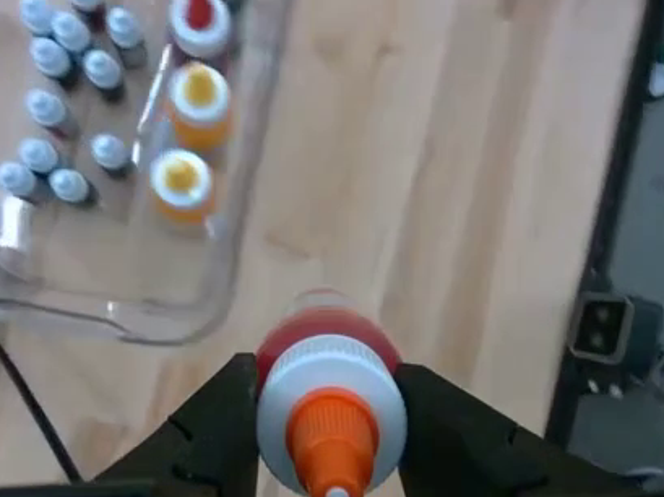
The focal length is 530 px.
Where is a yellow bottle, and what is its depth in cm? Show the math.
Pixel: (202, 96)
Edges: (169, 107), (229, 107)
Span in pixels = 229 - 169 = 60 px
Real span ≈ 3.0 cm
Depth = focal length * real span / span in pixels = 530 * 3.0 / 60 = 26.5 cm
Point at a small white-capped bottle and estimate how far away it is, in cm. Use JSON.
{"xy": [46, 108], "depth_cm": 29.9}
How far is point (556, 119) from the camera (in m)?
0.389
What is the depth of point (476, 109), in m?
0.381
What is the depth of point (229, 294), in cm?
36.0
